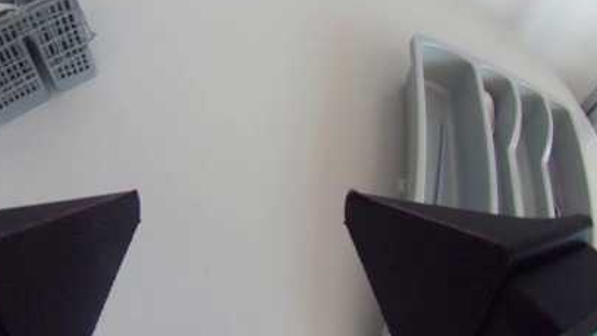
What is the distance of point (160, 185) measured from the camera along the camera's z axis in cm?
26.7

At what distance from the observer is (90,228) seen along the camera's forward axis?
0.223 ft

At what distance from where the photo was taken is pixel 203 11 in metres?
0.384

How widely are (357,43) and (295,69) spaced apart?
10.6 centimetres

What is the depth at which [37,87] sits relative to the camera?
25.1 centimetres

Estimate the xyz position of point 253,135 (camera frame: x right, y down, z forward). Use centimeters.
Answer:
(-4.2, -3.0, 31.0)

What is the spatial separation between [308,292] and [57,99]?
310 mm

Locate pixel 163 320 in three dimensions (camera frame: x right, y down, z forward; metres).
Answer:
(-0.095, 0.119, 0.217)

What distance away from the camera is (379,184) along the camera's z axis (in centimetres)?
31.3

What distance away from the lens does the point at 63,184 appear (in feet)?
0.797

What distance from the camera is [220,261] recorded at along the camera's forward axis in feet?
0.818

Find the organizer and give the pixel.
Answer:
(495, 138)

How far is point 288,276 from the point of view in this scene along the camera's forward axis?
0.840 feet

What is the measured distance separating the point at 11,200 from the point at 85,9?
28.6 centimetres

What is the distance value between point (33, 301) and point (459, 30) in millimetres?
611

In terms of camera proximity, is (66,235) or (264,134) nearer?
(66,235)

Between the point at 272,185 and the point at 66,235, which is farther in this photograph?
the point at 272,185

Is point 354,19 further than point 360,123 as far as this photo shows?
Yes
